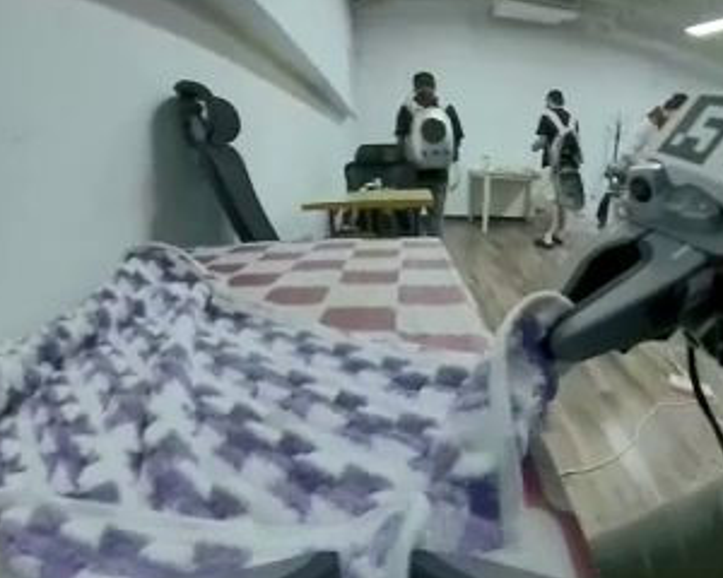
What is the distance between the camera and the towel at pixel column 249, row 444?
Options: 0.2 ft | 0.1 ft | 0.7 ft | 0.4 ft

0.7 ft

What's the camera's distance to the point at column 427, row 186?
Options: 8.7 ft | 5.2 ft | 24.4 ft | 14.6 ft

8.7 ft

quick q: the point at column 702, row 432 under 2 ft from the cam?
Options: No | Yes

No

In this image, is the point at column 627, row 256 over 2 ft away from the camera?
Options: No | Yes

No

